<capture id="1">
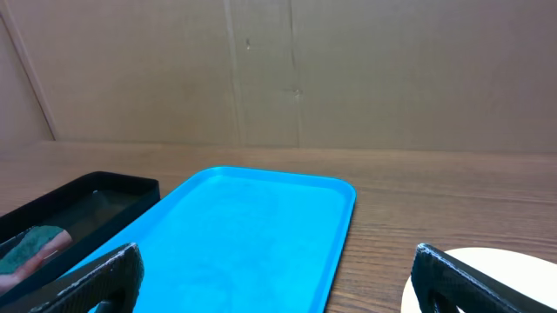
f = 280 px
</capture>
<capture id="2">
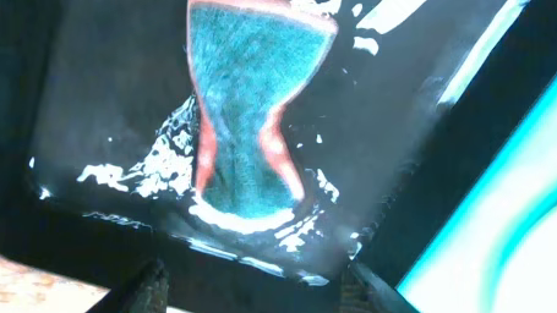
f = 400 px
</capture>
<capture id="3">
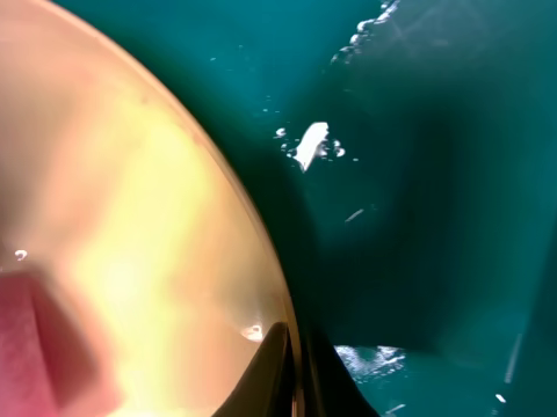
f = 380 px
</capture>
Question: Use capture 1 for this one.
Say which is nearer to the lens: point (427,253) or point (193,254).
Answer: That would be point (427,253).

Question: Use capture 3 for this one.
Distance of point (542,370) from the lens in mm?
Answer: It's roughly 83 mm from the lens.

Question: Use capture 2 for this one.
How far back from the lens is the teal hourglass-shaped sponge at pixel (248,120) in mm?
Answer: About 159 mm.

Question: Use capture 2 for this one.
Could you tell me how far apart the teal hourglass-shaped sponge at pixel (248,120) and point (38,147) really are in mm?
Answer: About 104 mm apart.

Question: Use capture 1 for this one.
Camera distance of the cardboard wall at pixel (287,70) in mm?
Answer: About 595 mm from the camera.

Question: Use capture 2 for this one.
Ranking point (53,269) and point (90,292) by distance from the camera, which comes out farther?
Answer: It's point (90,292).

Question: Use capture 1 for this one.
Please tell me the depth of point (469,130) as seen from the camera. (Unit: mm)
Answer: 529 mm from the camera.

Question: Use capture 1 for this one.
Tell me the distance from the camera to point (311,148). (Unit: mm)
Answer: 638 mm, roughly.

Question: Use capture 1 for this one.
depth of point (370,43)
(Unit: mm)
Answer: About 526 mm from the camera.

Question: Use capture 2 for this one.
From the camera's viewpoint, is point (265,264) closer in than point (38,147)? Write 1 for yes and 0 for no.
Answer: 0

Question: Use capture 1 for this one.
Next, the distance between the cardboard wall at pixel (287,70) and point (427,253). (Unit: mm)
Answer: Approximately 551 mm.

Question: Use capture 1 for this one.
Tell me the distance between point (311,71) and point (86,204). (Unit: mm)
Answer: I'd say 494 mm.

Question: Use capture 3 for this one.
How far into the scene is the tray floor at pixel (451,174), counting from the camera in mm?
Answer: Looks like 81 mm.

